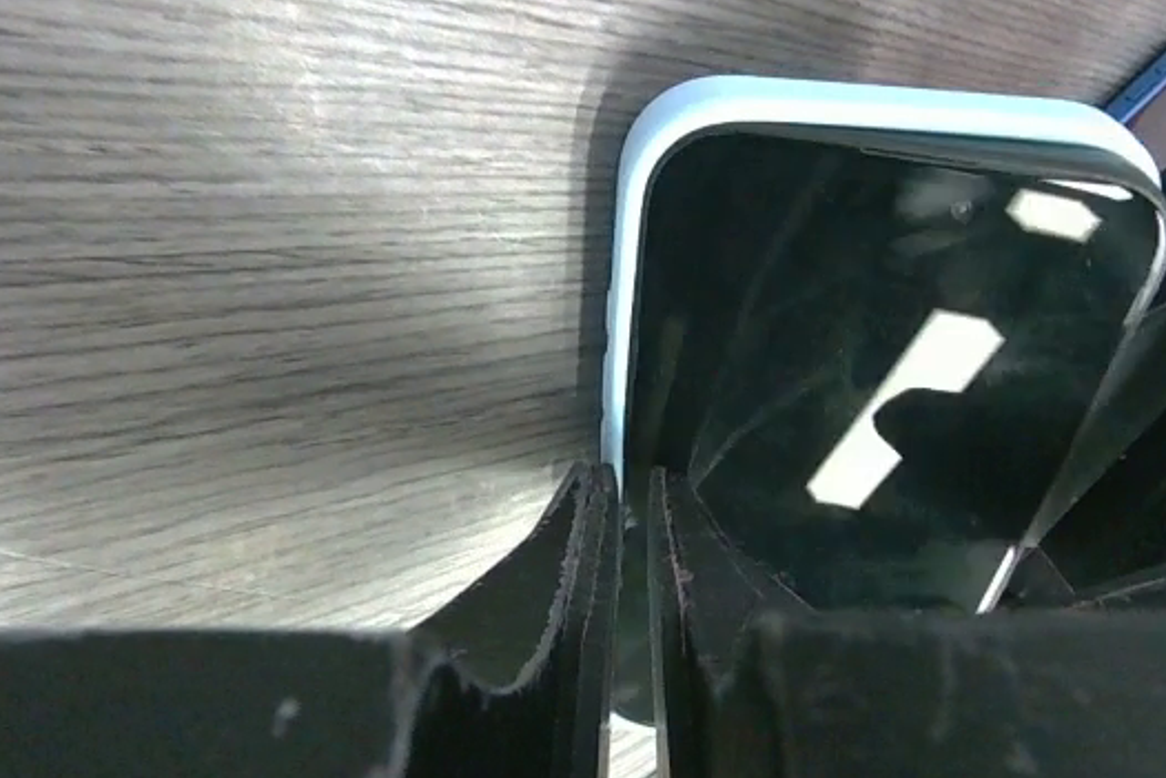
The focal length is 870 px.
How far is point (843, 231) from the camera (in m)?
0.120
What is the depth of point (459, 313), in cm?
11.9
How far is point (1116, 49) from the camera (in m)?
0.227
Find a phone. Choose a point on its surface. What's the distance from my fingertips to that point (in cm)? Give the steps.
Where the fingertips would meet: at (629, 481), depth ≈ 14.9 cm
Phone: at (881, 287), depth ≈ 12.6 cm
Forward = object depth − fingertip depth = 12.6 − 14.9 = -2.3 cm
Right of the fingertips ≈ 3.7 cm
Down from the fingertips ≈ -3.1 cm
Distance = √(forward² + right² + down²) = √((-2.3)² + 3.7² + (-3.1)²) = 5.3 cm
